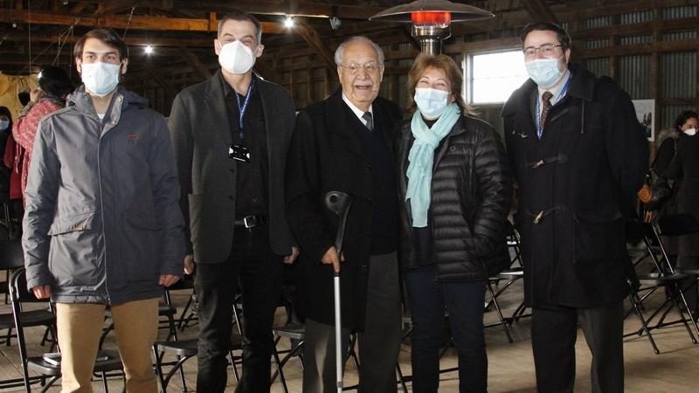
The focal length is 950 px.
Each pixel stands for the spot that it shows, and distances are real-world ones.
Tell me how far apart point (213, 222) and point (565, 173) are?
135 centimetres

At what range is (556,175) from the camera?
364 cm

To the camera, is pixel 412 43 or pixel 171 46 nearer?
pixel 412 43

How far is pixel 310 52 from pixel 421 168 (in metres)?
17.2

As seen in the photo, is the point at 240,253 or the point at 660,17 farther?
the point at 660,17

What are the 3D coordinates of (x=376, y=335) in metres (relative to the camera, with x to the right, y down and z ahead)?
(0.10, 0.54, 3.69)

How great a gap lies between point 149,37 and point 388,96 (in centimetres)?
527

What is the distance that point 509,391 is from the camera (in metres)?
4.91

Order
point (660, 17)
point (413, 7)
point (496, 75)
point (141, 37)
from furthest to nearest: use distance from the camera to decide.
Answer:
point (141, 37)
point (496, 75)
point (660, 17)
point (413, 7)

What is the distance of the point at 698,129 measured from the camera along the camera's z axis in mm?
7465

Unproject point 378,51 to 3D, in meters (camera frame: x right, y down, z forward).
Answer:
(0.11, -0.55, 3.62)

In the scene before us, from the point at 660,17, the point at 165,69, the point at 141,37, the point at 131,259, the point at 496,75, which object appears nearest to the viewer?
the point at 131,259

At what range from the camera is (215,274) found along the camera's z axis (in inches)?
145

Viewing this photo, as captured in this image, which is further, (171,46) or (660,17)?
(171,46)

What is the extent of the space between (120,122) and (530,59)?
1.57 m

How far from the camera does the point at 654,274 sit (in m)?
6.20

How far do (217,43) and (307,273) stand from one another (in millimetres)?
977

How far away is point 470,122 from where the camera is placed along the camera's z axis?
12.3 ft

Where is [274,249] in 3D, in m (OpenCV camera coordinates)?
(-0.29, 0.21, 3.71)

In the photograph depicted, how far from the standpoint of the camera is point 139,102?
135 inches

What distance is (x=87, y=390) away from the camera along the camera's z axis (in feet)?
11.0

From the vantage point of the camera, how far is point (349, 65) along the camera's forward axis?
11.7 feet

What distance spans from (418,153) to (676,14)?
10644 millimetres
